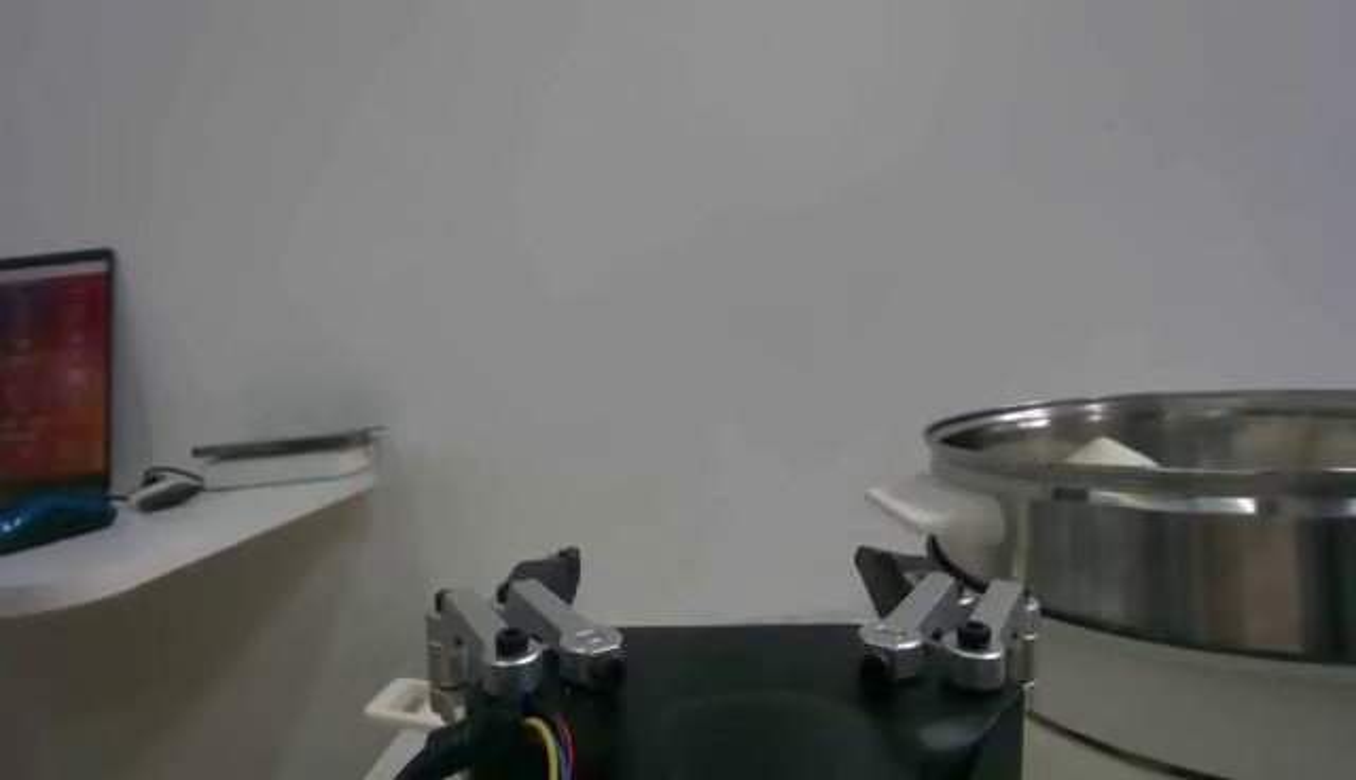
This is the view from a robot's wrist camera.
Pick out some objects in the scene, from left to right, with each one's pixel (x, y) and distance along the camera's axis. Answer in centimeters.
1. blue computer mouse: [43, 520], 45.3 cm
2. white book: [227, 473], 61.9 cm
3. stainless steel steamer pot: [1212, 522], 26.7 cm

